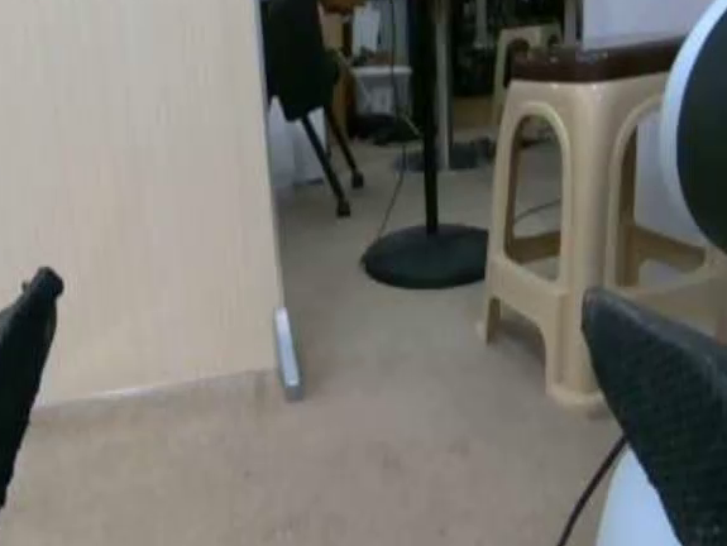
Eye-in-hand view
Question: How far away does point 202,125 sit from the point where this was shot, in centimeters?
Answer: Depth: 123.9cm.

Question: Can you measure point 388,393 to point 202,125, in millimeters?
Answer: Best guess: 554mm.

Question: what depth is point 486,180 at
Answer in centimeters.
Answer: Somewhere near 278.7cm.

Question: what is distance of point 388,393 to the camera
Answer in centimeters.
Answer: Its depth is about 125.1cm.

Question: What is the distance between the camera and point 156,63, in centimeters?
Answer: 119.9cm, roughly.

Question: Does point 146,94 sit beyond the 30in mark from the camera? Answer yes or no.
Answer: yes

